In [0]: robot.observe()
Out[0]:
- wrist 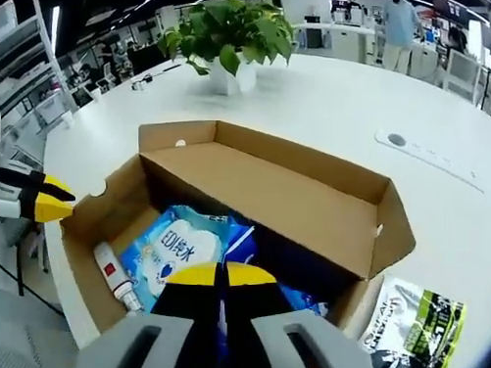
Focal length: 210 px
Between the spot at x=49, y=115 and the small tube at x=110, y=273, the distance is 214cm.
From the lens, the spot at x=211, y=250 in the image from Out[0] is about 14cm away.
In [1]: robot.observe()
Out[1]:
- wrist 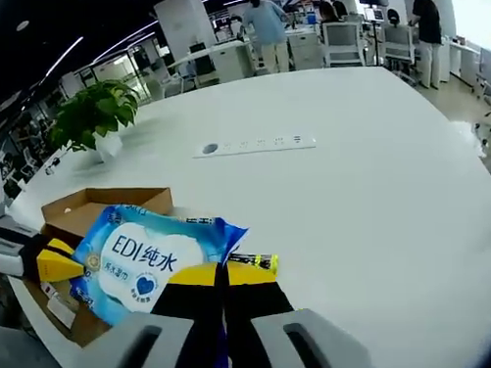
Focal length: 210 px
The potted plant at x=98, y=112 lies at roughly 52cm from the camera.
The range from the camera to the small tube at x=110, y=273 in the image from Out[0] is 19cm.
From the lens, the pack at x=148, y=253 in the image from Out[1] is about 14cm away.
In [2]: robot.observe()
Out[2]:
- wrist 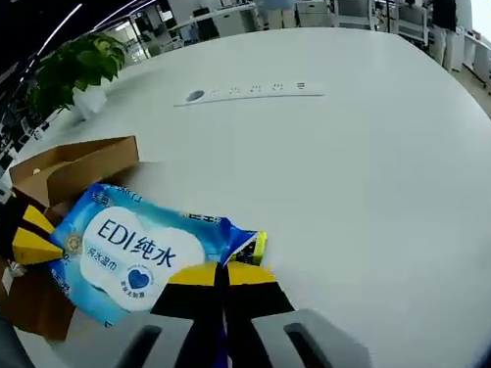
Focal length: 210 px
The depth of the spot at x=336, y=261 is 15cm.
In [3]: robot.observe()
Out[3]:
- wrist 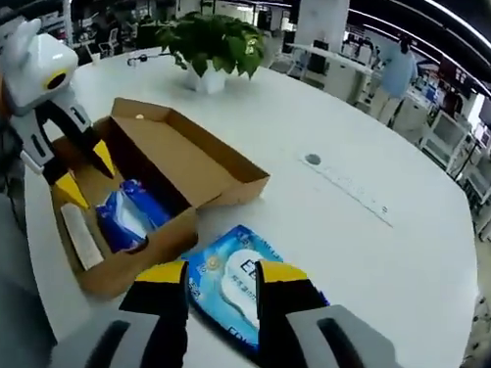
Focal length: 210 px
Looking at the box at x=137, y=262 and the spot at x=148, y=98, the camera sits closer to the box at x=137, y=262.
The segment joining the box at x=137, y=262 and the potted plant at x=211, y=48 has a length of 59cm.
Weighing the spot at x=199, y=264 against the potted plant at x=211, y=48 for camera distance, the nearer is the spot at x=199, y=264.
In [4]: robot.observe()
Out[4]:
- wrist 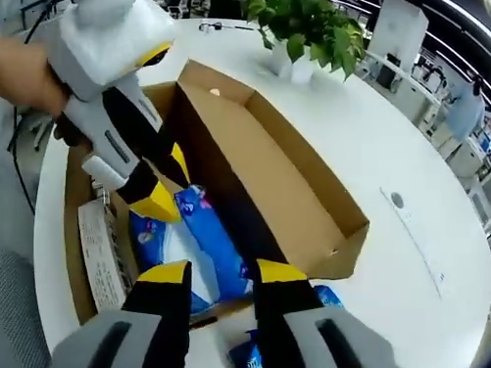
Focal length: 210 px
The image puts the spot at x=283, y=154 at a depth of 31cm.
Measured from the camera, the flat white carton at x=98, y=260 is 13cm away.
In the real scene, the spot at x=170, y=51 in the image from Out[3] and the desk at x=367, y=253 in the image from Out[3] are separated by 74cm, point to point.
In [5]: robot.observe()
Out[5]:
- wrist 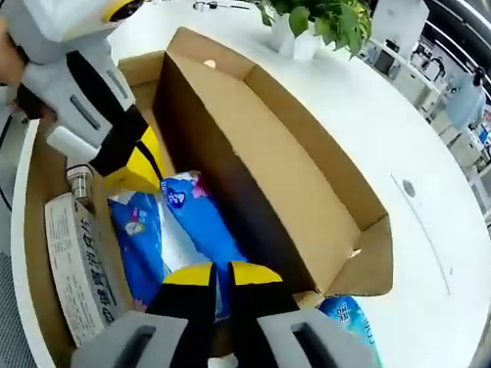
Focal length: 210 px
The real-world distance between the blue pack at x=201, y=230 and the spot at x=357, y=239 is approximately 16cm.
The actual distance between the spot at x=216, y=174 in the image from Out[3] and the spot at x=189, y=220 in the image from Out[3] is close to 13cm.
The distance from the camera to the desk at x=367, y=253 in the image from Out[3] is 31cm.
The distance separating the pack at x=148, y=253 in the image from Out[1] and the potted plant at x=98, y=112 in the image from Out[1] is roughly 62cm.
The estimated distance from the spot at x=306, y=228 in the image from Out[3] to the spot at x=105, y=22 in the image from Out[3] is 635cm.
